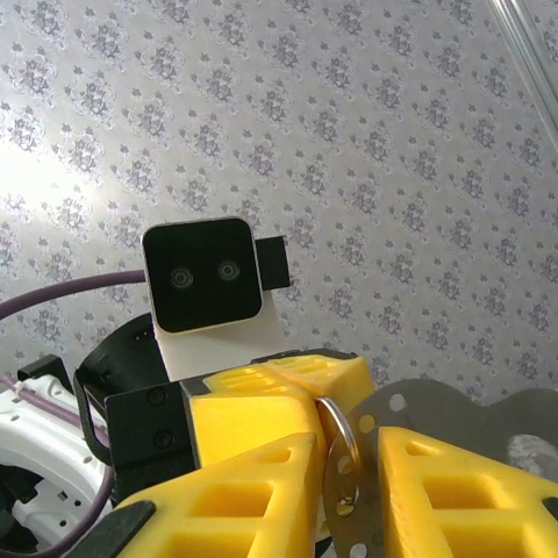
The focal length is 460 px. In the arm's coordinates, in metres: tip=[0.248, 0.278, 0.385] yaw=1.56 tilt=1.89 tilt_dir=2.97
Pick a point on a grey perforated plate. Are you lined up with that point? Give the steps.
Grey perforated plate: pixel (435, 407)
Where the gripper would land if lowered vertically: (348, 451)
Error right in the image ≈ 0.020 m
Error up in the image ≈ 0.014 m
Image right, in the arm's axes = (cos(yaw), sin(yaw)) = (cos(1.56), sin(1.56)) = (0.011, 1.000)
Image up, in the arm's axes = (-sin(yaw), cos(yaw)) = (-1.000, 0.011)
Move = error right × image right + error up × image up = 0.020 × (0.011, 1.000) + 0.014 × (-1.000, 0.011) = (-0.014, 0.020) m
New position = tip + move = (0.248, 0.278) + (-0.014, 0.020) = (0.234, 0.298) m
Length of the move = √((-0.014)² + 0.020²) = 0.024 m
Lined up (within 0.02 m)? 0.024 ≥ 0.02, so no
